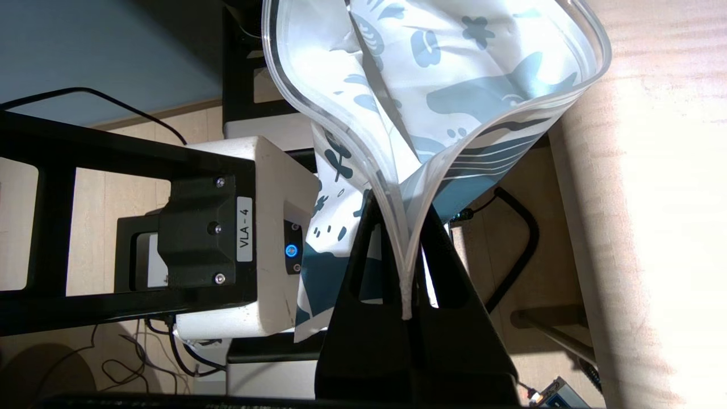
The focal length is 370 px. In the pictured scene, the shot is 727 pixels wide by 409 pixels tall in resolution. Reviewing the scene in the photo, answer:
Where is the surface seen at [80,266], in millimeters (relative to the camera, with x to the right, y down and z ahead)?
(-947, 214, 1209)

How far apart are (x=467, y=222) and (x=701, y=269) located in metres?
0.715

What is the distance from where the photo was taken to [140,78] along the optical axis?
1041 mm

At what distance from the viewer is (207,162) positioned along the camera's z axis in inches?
9.00

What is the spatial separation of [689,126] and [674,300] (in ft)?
0.380

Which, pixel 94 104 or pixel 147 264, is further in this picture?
pixel 94 104

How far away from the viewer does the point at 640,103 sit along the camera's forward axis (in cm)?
25.2

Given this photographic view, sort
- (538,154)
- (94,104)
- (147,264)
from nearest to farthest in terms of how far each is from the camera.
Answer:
1. (147,264)
2. (538,154)
3. (94,104)

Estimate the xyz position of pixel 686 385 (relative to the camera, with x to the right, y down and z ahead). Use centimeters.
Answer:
(19.5, 11.1, 21.8)

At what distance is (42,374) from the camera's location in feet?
3.598

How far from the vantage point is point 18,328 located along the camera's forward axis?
15.7 cm

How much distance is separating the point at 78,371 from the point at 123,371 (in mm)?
152

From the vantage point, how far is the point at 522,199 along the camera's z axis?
921mm

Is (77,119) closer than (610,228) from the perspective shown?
No

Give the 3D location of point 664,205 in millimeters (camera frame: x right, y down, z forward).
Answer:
(198, 3, 238)

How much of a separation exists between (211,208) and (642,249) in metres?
0.281

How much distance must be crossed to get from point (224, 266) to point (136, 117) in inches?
51.07

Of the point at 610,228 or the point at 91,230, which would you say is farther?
the point at 91,230

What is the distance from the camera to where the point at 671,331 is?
226mm

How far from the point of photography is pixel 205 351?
49.0 centimetres

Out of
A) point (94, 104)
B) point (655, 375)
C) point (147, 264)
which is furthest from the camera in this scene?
point (94, 104)

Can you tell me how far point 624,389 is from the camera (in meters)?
0.240

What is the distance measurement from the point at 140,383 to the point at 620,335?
1239 millimetres
